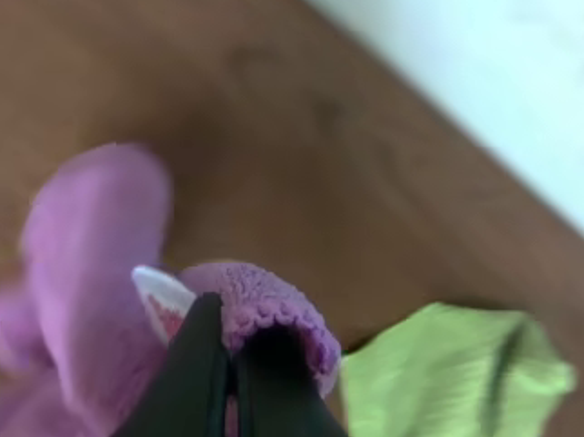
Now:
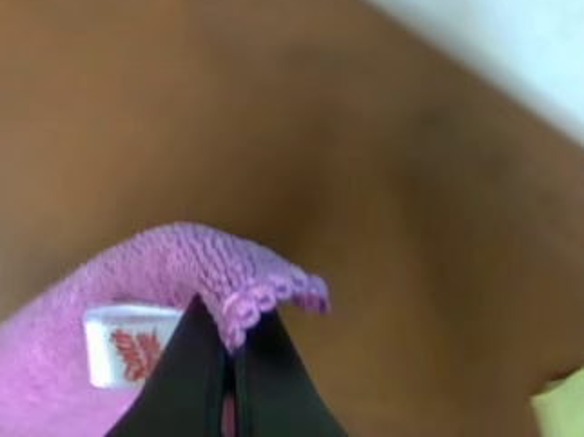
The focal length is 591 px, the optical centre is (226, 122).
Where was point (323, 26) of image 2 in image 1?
out of view
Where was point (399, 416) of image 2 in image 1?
hidden
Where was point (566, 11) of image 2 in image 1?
out of view
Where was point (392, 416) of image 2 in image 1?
hidden
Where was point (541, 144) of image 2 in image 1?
[375, 90]
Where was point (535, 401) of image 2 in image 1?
[338, 363]
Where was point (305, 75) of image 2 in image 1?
out of view
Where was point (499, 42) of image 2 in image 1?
out of view
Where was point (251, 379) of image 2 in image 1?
on the gripper
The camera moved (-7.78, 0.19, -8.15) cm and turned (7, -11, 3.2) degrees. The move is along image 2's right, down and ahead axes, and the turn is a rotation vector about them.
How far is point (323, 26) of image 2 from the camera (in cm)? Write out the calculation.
Match in image 1: out of view, so can't triangulate
Depth by eye: about 55.1 cm
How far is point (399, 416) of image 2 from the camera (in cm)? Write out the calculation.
Match in image 1: hidden, so can't triangulate
Depth by eye: about 47.4 cm
